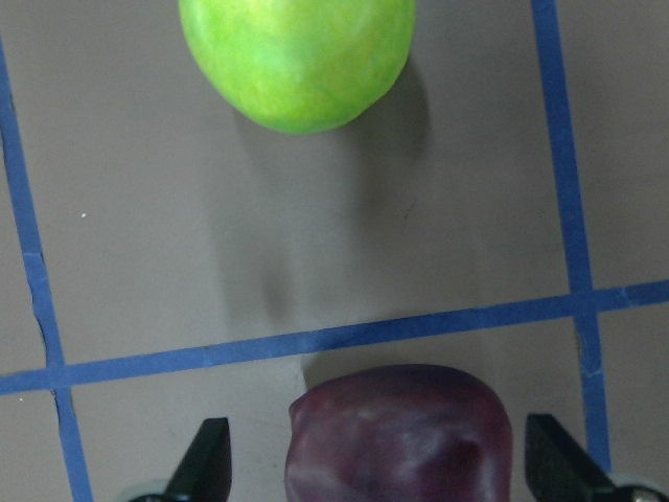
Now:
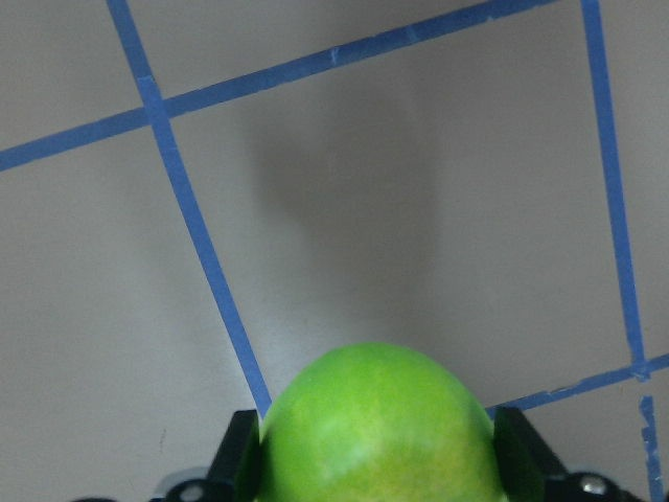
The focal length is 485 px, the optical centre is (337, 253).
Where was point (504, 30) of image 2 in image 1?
out of view
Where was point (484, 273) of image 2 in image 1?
out of view
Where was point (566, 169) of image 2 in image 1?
out of view
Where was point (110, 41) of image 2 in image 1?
out of view
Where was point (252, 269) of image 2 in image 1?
out of view
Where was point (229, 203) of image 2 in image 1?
out of view
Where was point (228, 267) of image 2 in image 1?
out of view
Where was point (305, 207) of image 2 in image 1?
out of view
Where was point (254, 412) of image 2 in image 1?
on the gripper
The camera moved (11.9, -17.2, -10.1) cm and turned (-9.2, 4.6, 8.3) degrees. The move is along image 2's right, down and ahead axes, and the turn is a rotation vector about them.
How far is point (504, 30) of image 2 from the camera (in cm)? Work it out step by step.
Match in image 1: out of view, so can't triangulate
Depth by eye ≈ 26.0 cm
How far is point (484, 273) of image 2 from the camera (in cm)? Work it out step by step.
Match in image 1: out of view, so can't triangulate
Depth by eye ≈ 29.4 cm
